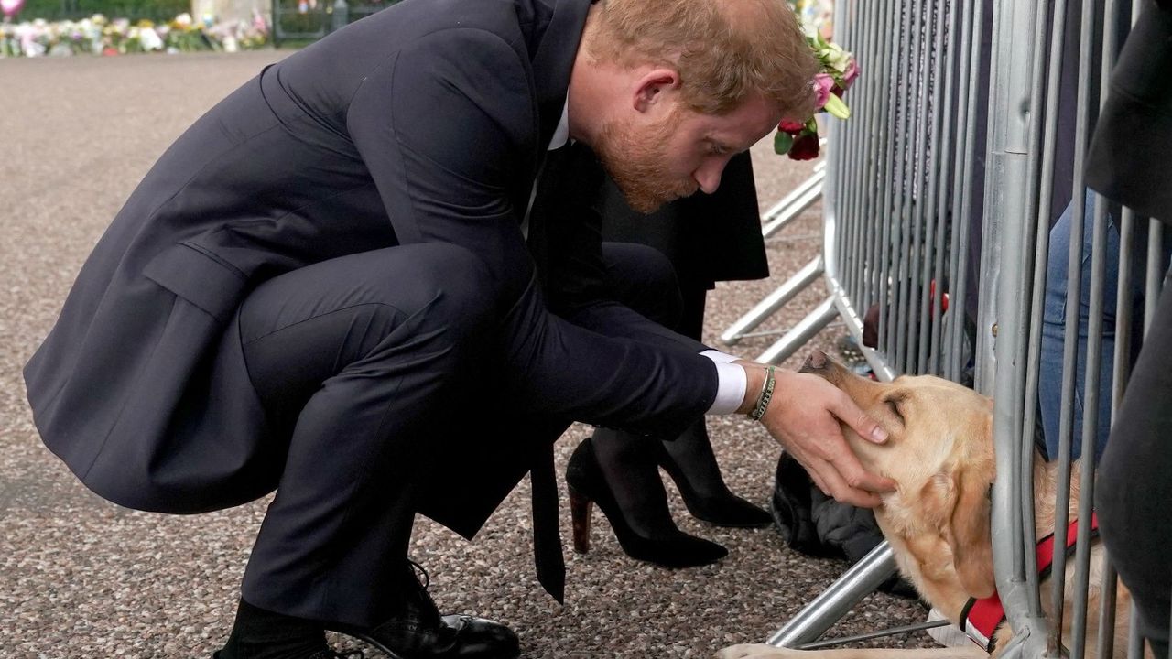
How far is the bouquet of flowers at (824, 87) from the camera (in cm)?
360.7
